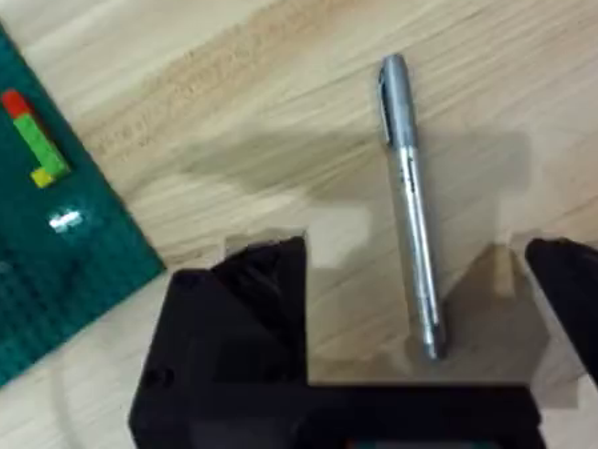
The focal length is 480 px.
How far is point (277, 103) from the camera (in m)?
0.238
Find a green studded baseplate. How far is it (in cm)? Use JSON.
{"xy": [61, 275], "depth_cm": 23.3}
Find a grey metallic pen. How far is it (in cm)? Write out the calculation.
Location: (396, 96)
Edges: (389, 56), (432, 359)
Size in pixels = √((432 - 389)² + (359 - 56)²) = 306 px
True size ≈ 14.0 cm
Distance from the camera = focal length × true size / size in pixels = 480 × 14.0 / 306 = 22.0 cm
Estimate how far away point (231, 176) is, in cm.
23.6
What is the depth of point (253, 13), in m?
0.242
